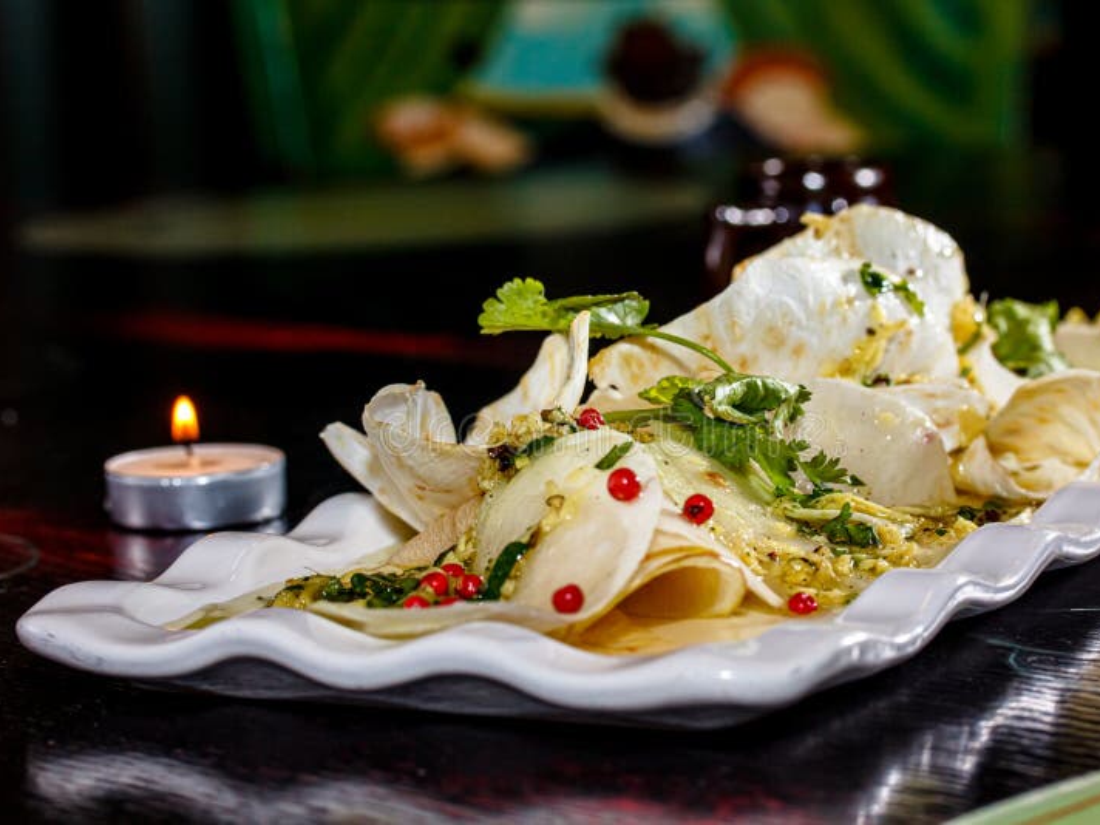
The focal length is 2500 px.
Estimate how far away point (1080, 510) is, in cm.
48.2
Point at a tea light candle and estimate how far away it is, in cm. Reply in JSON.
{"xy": [195, 481], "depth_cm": 53.1}
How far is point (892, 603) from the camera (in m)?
0.423
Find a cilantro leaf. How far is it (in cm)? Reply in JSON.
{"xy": [561, 312], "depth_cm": 47.6}
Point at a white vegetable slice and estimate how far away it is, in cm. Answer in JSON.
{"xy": [814, 309], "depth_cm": 50.9}
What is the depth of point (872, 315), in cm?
51.3
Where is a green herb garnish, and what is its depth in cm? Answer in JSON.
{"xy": [686, 400], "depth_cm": 46.2}
